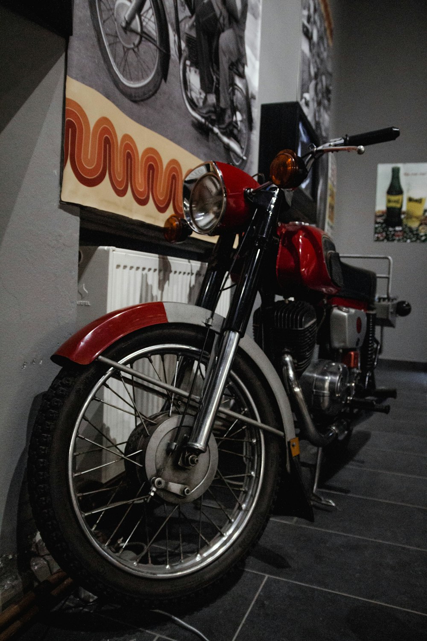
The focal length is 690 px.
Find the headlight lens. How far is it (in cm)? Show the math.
Pixel: (204, 198)
Edges: (202, 233), (206, 163)
Size in the image = sqrt((206 - 202)^2 + (233 - 163)^2) = 70 px
Real size: about 16.1 cm
Distance = focal length * real size / size in the image = 690 * 16.1 / 70 = 158.7 cm
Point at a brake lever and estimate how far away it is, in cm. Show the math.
Pixel: (329, 150)
Edges: (302, 157), (362, 145)
Size in the image = sqrt((362 - 302)^2 + (157 - 145)^2) = 61 px
Real size: about 14.3 cm
Distance = focal length * real size / size in the image = 690 * 14.3 / 61 = 161.8 cm
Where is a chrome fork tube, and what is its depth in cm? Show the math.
Pixel: (213, 392)
Edges: (194, 450), (232, 332)
Size in the image = sqrt((232 - 194)^2 + (450 - 332)^2) = 124 px
Real size: about 25.7 cm
Distance = focal length * real size / size in the image = 690 * 25.7 / 124 = 143.0 cm
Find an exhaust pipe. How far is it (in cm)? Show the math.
Pixel: (303, 407)
Edges: (282, 356), (323, 447)
Size in the image = sqrt((323 - 282)^2 + (447 - 356)^2) = 100 px
Real size: about 26.4 cm
Distance = focal length * real size / size in the image = 690 * 26.4 / 100 = 182.2 cm
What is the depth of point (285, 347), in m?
1.856
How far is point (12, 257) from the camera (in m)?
1.453
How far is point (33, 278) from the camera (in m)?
1.505
